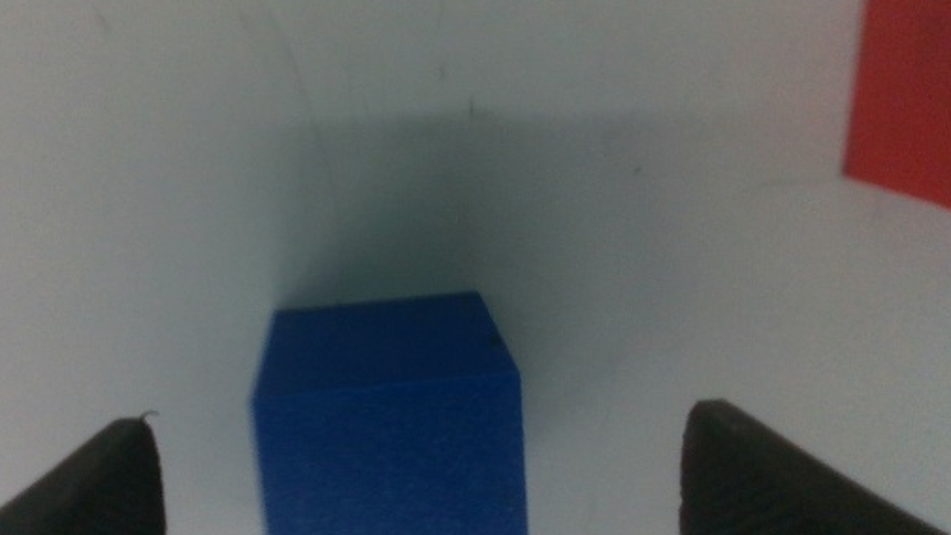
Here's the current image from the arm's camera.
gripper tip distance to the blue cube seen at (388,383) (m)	0.03
